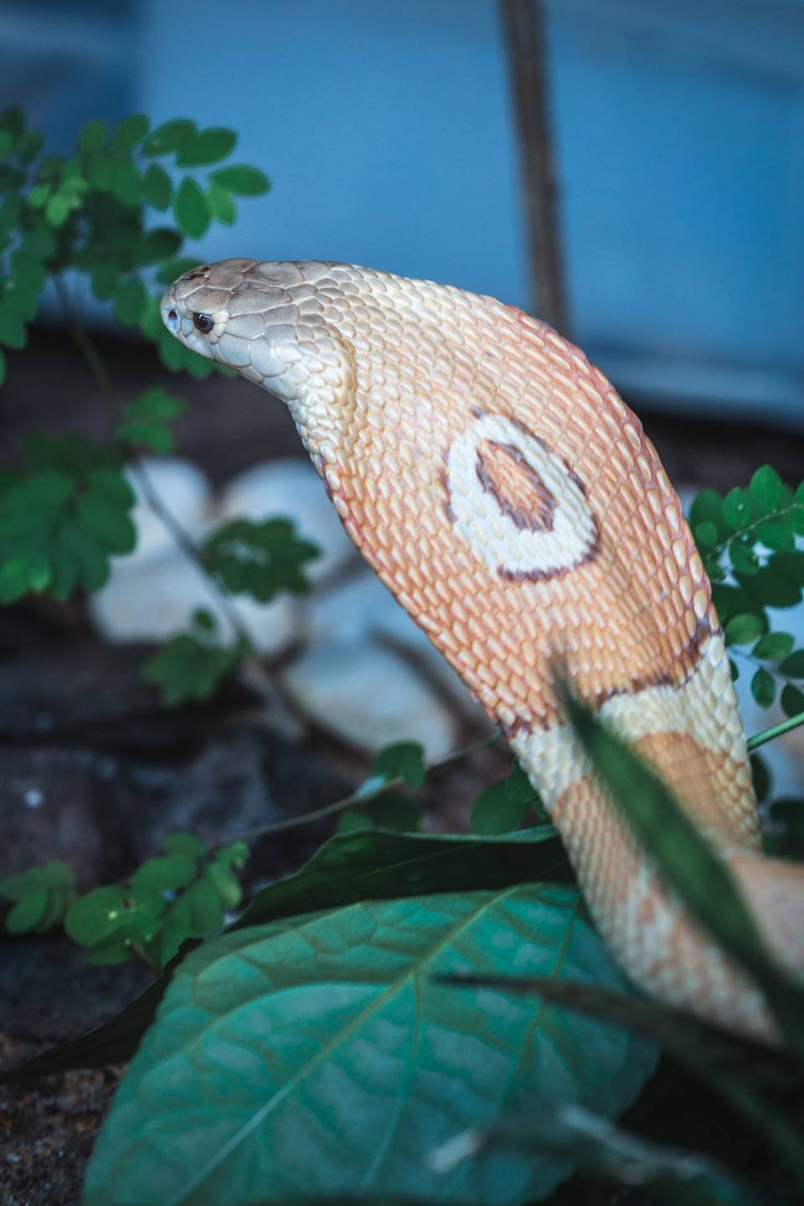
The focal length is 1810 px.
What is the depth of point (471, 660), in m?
0.328
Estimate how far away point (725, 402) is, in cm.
78.8
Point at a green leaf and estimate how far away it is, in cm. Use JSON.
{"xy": [260, 558], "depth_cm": 52.8}
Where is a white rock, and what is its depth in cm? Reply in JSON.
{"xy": [176, 600], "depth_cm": 63.3}
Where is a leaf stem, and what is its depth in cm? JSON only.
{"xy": [356, 796], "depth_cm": 41.4}
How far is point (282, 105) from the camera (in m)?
0.786
